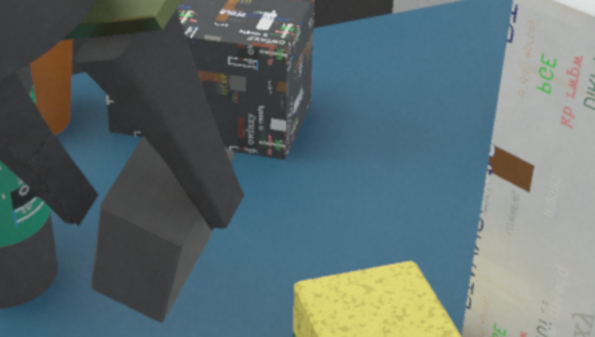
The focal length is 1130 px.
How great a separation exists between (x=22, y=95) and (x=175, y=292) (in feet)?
0.320

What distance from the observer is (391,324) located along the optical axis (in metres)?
0.516

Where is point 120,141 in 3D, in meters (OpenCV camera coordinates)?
(-0.111, -0.017, 0.702)

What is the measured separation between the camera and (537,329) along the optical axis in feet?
1.616

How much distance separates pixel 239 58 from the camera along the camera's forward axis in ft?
2.151

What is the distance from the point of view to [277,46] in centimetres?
64.7

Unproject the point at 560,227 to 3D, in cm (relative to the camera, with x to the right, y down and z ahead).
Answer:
(10.6, 2.4, 46.0)

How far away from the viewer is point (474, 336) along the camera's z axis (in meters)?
0.525

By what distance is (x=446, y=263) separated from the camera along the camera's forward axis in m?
0.612

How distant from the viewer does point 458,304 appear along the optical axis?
58.5cm

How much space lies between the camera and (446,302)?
58.6cm
